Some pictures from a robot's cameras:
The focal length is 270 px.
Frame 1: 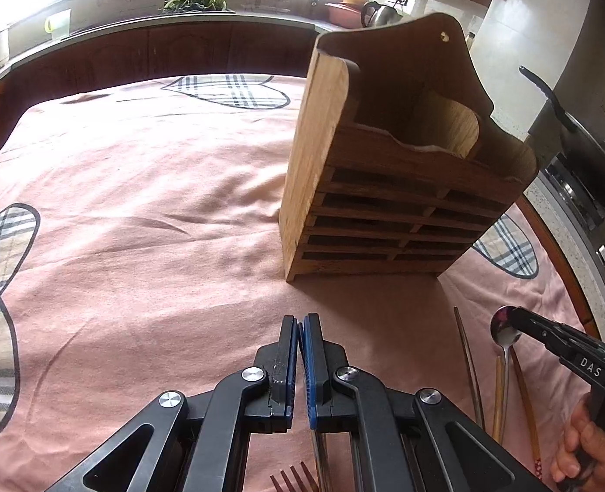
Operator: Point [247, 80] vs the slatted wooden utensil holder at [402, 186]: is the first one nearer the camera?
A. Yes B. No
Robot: B
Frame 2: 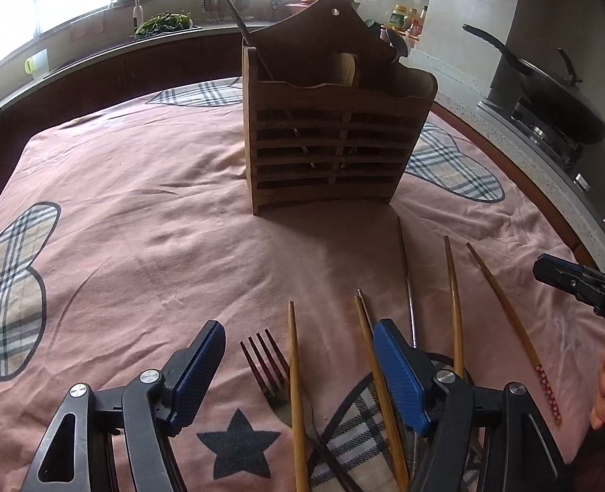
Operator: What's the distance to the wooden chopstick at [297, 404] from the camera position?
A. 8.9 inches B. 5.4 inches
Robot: B
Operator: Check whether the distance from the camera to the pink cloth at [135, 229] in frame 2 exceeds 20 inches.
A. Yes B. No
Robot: B
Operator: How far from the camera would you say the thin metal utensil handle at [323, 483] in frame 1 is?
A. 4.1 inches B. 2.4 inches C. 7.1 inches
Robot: A
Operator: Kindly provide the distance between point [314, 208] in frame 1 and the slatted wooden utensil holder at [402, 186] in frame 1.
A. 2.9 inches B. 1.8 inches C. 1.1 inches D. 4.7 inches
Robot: B
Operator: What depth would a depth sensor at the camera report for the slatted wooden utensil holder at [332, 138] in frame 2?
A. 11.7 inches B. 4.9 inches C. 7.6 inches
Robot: C
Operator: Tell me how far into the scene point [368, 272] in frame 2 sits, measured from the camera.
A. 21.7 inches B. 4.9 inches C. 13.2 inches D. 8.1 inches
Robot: D
